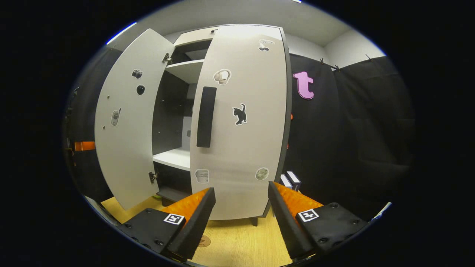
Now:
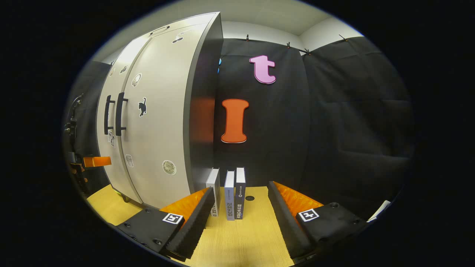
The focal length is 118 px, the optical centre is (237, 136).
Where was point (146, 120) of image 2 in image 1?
[244, 129]
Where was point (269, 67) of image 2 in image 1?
[309, 83]
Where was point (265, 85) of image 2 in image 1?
[306, 100]
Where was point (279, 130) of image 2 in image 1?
[316, 140]
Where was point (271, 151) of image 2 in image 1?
[307, 159]
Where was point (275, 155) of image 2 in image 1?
[310, 162]
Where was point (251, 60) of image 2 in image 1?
[294, 75]
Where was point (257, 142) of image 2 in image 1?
[298, 151]
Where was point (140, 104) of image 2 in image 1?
[236, 110]
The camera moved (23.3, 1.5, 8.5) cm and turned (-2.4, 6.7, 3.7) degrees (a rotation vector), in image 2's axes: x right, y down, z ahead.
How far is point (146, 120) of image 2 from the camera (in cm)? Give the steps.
In image 1: (244, 129)
Lens distortion: too large to triangulate
Depth by eye ≈ 25.6 cm
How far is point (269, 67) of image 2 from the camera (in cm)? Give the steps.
In image 1: (309, 83)
Lens distortion: too large to triangulate
Depth by eye ≈ 70.5 cm
